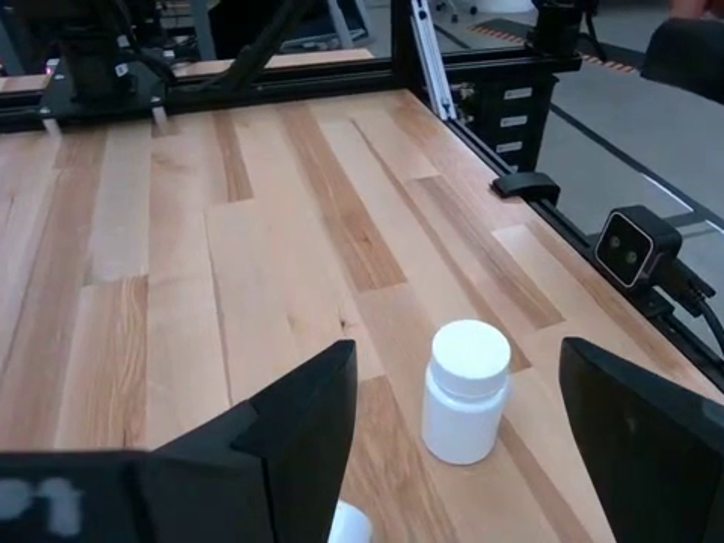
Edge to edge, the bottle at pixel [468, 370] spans 37 millimeters.
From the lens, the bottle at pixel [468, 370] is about 212 millimeters away.
